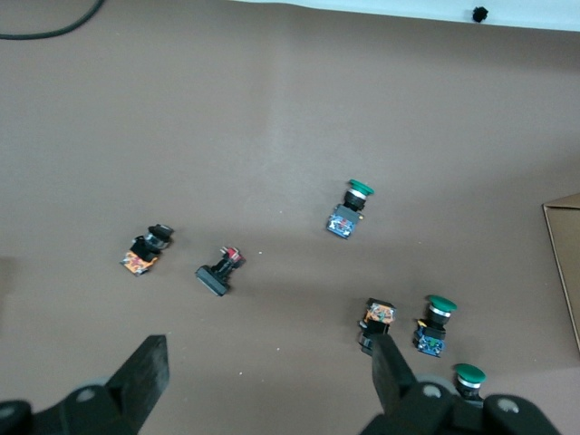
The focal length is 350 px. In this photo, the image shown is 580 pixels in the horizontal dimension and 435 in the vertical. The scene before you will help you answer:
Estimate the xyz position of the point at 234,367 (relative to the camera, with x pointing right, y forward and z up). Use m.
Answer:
(-0.087, 0.520, -0.222)

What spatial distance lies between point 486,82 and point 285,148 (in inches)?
11.80

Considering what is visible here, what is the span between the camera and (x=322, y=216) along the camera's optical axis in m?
0.507

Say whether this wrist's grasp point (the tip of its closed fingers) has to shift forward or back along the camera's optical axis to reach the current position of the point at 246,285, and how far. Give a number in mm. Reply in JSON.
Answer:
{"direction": "forward", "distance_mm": 350}

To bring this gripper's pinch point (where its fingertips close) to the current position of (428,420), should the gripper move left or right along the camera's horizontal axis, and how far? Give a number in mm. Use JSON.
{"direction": "right", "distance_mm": 47}

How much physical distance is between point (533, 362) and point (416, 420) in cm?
54.7

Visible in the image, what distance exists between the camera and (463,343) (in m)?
0.509

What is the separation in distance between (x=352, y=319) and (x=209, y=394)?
0.793 feet

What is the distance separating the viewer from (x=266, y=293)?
51.4cm

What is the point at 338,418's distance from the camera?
1.704 feet

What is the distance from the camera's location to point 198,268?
0.514 metres

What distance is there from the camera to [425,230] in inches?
19.83

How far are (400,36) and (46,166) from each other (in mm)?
547

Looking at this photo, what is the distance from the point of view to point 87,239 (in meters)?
0.517

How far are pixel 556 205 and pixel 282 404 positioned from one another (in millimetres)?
482

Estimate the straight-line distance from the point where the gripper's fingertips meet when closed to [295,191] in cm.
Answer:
35.7

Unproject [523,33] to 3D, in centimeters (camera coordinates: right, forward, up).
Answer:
(32.4, 48.8, 26.0)

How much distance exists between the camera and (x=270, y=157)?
50.5 cm

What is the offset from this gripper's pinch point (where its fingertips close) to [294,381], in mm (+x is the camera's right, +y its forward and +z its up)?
(15, 355, -181)

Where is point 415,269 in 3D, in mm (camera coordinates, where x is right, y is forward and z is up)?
(178, 506, -74)

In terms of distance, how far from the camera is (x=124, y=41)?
1.649ft

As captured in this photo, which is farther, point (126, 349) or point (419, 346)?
point (126, 349)

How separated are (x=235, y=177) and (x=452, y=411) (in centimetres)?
44.5
